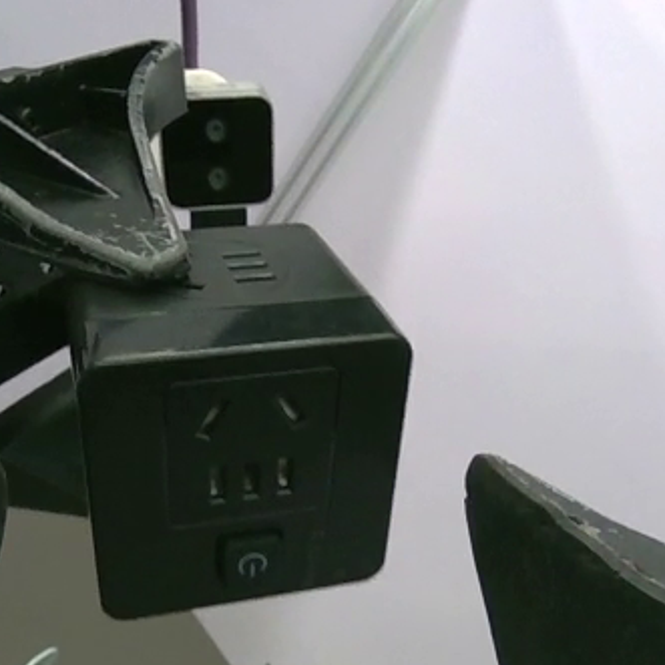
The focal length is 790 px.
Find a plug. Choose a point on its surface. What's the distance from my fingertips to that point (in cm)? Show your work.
Where the fingertips would meet: at (235, 479), depth ≈ 14.9 cm
Plug: at (244, 386), depth ≈ 13.4 cm
Forward = object depth - fingertip depth = 13.4 - 14.9 = -1.5 cm
Right of the fingertips ≈ 0.2 cm
Down from the fingertips ≈ -1.8 cm
Total distance = sqrt(forward^2 + right^2 + down^2) = sqrt((-1.5)^2 + 0.2^2 + (-1.8)^2) = 2.4 cm
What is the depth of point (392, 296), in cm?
86.3
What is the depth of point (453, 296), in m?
0.814
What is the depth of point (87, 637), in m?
0.765
